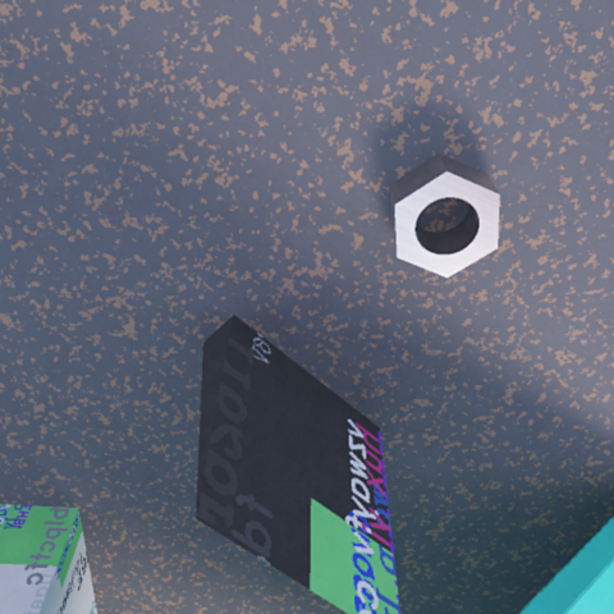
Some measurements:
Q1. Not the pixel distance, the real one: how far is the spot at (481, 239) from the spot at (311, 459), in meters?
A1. 0.055

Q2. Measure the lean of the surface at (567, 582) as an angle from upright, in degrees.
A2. 0

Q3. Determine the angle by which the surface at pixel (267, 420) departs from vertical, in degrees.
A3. 0

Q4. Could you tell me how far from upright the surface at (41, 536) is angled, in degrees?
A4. 0

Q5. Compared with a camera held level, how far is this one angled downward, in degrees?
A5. 58

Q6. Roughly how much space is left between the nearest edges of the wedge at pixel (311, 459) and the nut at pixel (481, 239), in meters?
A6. 0.038

